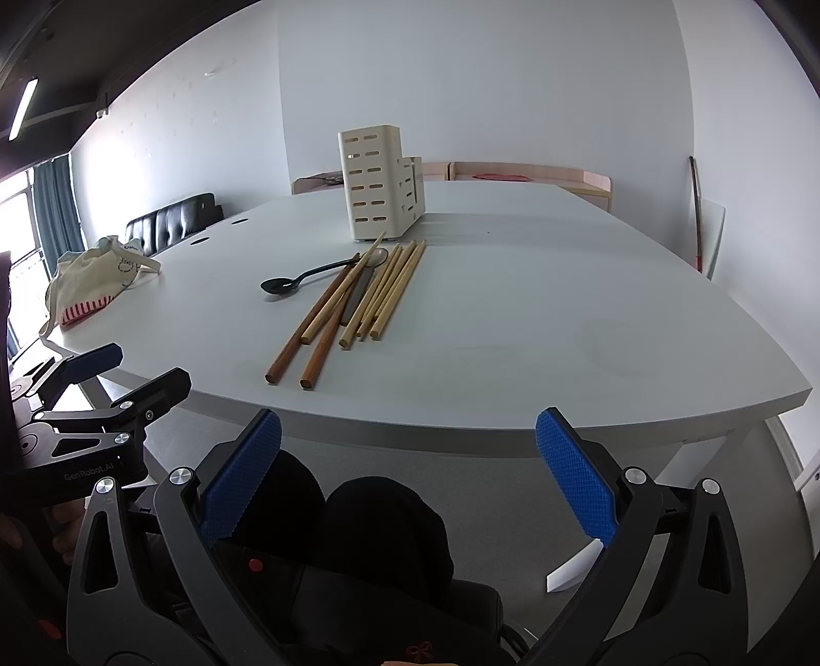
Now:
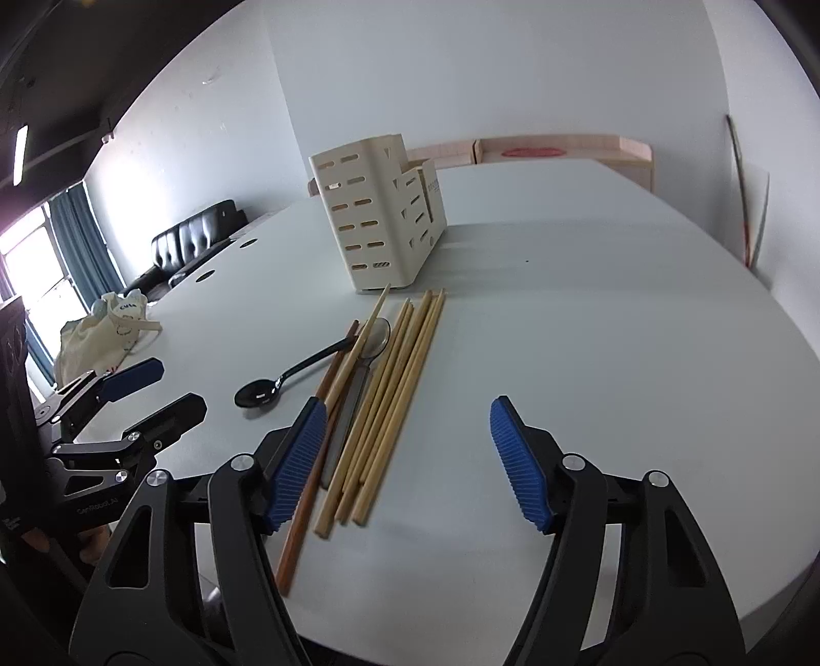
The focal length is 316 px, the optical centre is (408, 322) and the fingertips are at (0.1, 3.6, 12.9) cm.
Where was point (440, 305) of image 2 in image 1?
[423, 247]
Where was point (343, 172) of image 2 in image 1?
[363, 147]
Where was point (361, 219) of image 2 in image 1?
[370, 182]
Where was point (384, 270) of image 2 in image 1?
[381, 223]
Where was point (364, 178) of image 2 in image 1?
[378, 152]
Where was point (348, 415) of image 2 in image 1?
[361, 288]
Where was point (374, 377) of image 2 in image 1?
[378, 273]
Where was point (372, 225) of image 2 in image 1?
[378, 187]
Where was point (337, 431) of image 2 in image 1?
[353, 295]
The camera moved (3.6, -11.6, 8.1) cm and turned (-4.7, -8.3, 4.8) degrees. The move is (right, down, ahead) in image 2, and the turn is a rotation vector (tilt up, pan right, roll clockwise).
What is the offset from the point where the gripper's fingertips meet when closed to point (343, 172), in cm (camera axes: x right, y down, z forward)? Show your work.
Same point in image 1: (363, 147)
Lens distortion: too large to triangulate
Depth ≈ 27.3 cm
Right of the camera ≈ -6.2 cm
Down from the camera ≈ -14.3 cm
Offset = (right, down, depth) - fingertips = (-6.2, -14.3, 27.3) - (0.1, 3.6, 12.9) = (-6.3, -17.9, 14.4) cm
Would the fingertips close on that exact spot? no
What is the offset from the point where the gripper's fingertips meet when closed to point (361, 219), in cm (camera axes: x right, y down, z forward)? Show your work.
Same point in image 1: (370, 182)
Lens distortion: too large to triangulate
Depth ≈ 29.9 cm
Right of the camera ≈ -4.6 cm
Down from the camera ≈ -10.2 cm
Offset = (right, down, depth) - fingertips = (-4.6, -10.2, 29.9) - (0.1, 3.6, 12.9) = (-4.7, -13.8, 17.0) cm
Would the fingertips close on that exact spot? no
